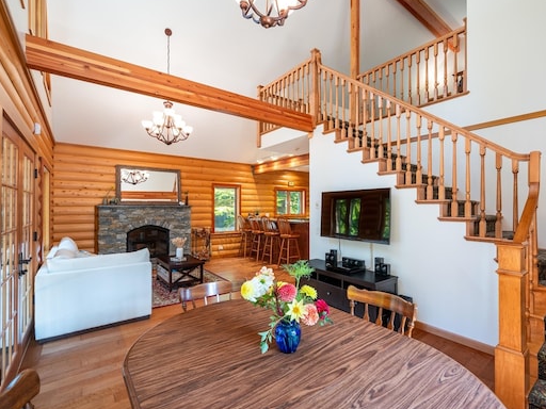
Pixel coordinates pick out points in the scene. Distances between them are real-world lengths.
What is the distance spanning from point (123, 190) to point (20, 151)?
4.47 metres

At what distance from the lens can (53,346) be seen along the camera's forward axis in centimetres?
293

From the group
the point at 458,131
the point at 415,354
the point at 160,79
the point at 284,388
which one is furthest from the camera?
the point at 160,79

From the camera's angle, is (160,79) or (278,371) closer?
(278,371)

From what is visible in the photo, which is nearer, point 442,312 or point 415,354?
point 415,354

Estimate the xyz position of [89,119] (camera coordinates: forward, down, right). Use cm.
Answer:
(585, -163, -350)

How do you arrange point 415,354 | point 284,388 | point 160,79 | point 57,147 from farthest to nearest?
1. point 57,147
2. point 160,79
3. point 415,354
4. point 284,388

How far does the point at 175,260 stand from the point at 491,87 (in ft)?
17.0

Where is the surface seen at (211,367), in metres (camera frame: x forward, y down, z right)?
(1.12, 0.63, -0.23)

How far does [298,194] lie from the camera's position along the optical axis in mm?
9919

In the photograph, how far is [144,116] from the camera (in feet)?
20.0

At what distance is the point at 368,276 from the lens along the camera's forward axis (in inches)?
126

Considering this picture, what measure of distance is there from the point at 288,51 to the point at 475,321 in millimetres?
5403

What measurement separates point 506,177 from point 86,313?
5.01 metres

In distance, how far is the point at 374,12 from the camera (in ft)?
18.0

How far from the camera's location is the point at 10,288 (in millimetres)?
2220

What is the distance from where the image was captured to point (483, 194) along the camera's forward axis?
2456mm

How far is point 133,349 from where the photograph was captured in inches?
51.0

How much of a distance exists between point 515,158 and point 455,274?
3.96 feet

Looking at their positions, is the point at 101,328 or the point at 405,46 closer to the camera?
the point at 101,328

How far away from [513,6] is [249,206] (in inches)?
271

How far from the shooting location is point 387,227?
318 centimetres

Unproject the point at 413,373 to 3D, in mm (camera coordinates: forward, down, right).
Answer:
(1012, 629, 524)
